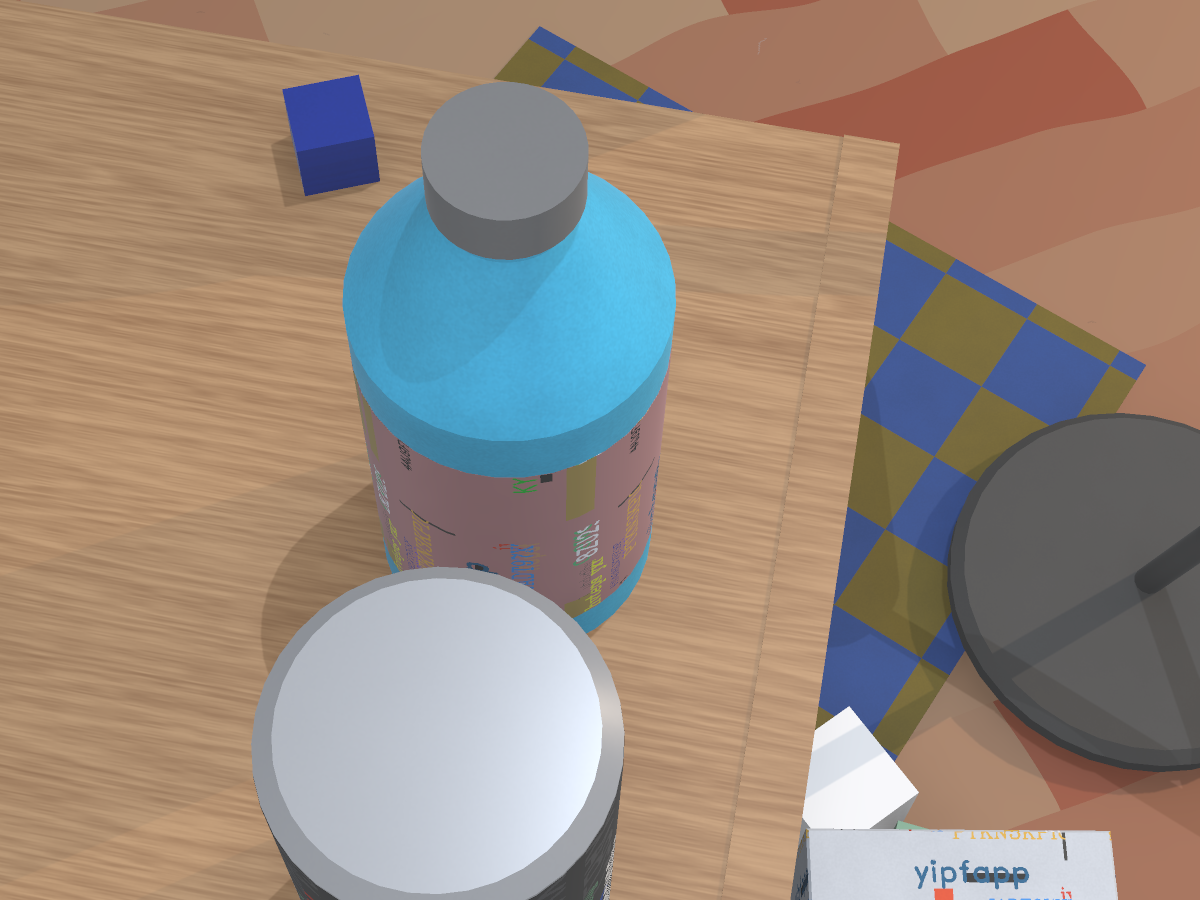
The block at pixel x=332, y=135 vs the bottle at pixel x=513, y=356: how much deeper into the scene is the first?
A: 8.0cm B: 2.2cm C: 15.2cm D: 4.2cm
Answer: C
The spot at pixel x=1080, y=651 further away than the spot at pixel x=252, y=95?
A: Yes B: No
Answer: A
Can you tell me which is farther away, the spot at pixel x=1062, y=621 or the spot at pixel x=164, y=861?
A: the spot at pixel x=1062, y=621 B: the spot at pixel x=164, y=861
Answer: A
